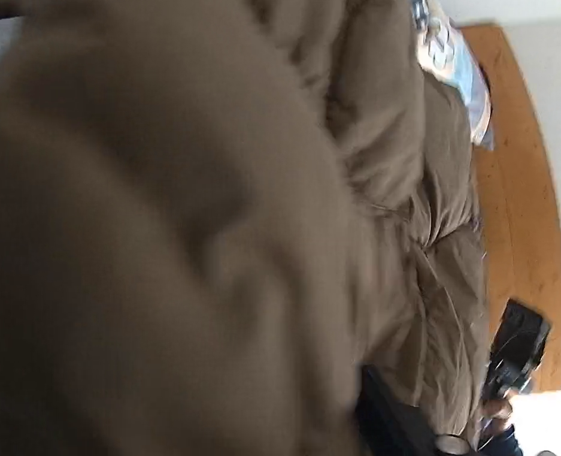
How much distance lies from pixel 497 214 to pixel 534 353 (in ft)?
2.60

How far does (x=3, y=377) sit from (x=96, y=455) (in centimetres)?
2.2

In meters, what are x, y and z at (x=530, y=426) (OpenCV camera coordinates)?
(0.924, 0.656, 0.949)

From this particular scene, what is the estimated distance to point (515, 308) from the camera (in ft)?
1.58

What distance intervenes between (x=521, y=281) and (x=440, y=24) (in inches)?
32.78

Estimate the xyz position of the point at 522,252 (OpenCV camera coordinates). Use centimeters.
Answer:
(79.7, 5.3, 102.0)

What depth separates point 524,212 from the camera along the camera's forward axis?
1.03 metres

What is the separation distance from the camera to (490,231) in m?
1.08

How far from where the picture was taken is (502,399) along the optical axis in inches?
16.81

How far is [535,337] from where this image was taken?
0.41 meters

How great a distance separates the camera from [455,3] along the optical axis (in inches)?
41.31

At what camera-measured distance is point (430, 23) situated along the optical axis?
579 millimetres

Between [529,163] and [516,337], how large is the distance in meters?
0.87

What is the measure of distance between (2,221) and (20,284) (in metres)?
0.01

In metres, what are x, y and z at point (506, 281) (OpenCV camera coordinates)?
(0.745, 0.148, 1.038)

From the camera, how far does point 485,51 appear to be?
1124 millimetres

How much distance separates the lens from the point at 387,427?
0.260 feet
